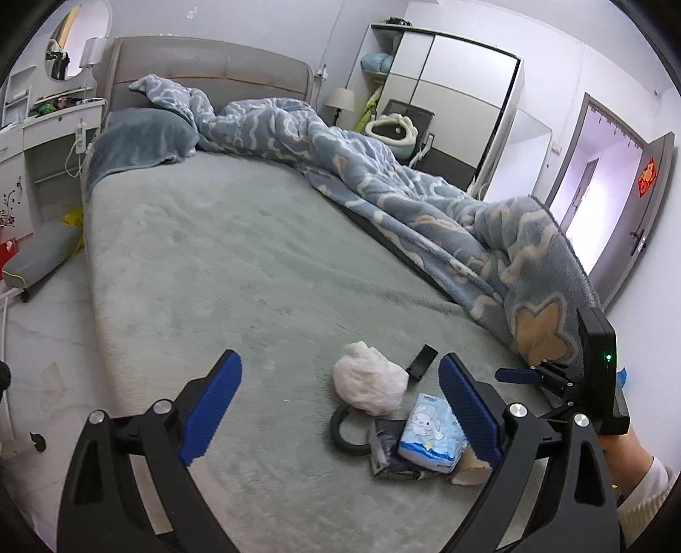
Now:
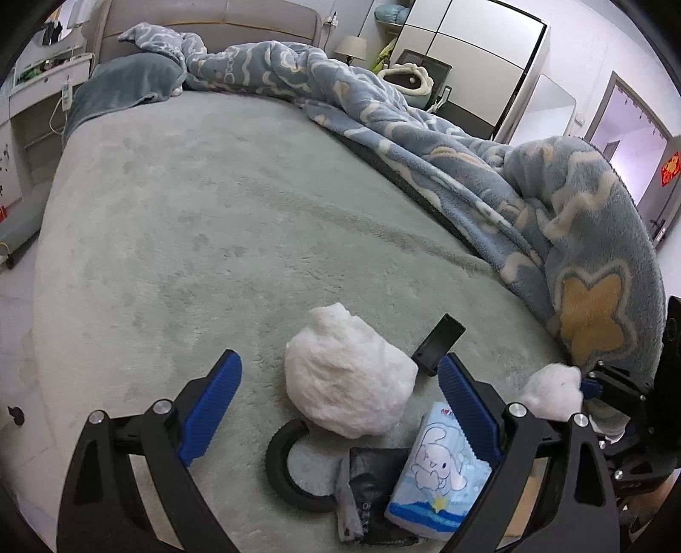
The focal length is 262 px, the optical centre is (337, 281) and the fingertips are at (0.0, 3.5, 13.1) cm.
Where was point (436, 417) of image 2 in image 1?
[421, 400]
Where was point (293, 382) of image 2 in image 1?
[340, 383]
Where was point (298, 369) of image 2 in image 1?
[344, 375]
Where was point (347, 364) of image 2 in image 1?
[371, 370]
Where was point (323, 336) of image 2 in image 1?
[356, 358]
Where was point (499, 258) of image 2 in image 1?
[469, 302]
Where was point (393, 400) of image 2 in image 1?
[396, 391]
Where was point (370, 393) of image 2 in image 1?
[383, 385]
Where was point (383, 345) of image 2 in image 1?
[388, 362]
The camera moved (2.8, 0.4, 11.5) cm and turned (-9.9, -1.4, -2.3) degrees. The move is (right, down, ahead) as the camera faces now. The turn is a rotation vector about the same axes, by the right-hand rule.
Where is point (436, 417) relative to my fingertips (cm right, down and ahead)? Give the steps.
Match in image 1: (421, 400)
Lens distortion: significant, but it mostly cancels in the depth
Without the rotation = (421, 400) rotated by (9.9, 1.4, 2.3) degrees = (419, 353)
Parallax in y = 353 − 417 = -64 px
Pixels from centre = 353 − 281 = 72 px
Depth = (focal length × move down − pixels from centre × move ahead) / parallax = (262 × 0.4 − 72 × 11.5) / (-64) = (104.8 − 828) / (-64) = -723.2 / (-64) = 11.3 cm
Right of the camera ≈ 5.0 cm
Down from the camera ≈ 6.8 cm
From the fingertips = (right, down, depth) − fingertips = (5.0, 6.8, 11.3) − (0.0, 3.5, 13.1) = (5.0, 3.3, -1.8) cm
Between the fingers? no
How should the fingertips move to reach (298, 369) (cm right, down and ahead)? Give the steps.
Match in image 1: (344, 375)
Lens distortion: small
Without the rotation = (344, 375) rotated by (9.9, 1.4, 2.3) degrees = (347, 327)
Parallax in x = 347 − 298 = 49 px
Pixels from centre = 347 − 337 = 10 px
Depth = (focal length × move right − pixels from centre × move ahead) / parallax = (262 × 2.8 − 10 × 11.5) / 49 = (733.6 − 115) / 49 = 618.6 / 49 = 12.6 cm
Right of the camera ≈ -2.0 cm
Down from the camera ≈ 4.4 cm
From the fingertips = (right, down, depth) − fingertips = (-2.0, 4.4, 12.6) − (0.0, 3.5, 13.1) = (-2.0, 0.9, -0.5) cm
Between the fingers? yes
